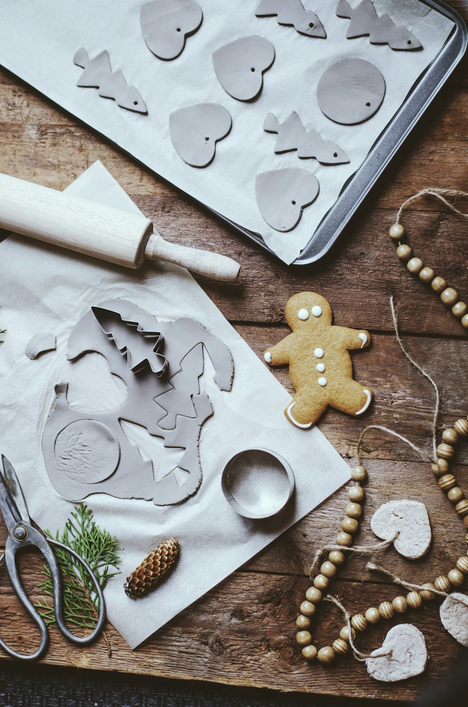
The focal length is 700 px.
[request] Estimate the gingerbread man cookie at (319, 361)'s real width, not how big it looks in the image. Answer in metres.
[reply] 0.097 metres
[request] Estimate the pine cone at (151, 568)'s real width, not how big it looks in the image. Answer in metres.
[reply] 0.023 metres
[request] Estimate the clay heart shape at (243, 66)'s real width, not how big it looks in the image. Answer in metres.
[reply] 0.063 metres
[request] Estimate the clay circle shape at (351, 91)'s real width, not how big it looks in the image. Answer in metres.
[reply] 0.066 metres
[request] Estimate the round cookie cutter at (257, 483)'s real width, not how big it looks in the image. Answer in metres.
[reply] 0.070 metres
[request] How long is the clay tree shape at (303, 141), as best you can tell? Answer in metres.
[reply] 0.089 metres
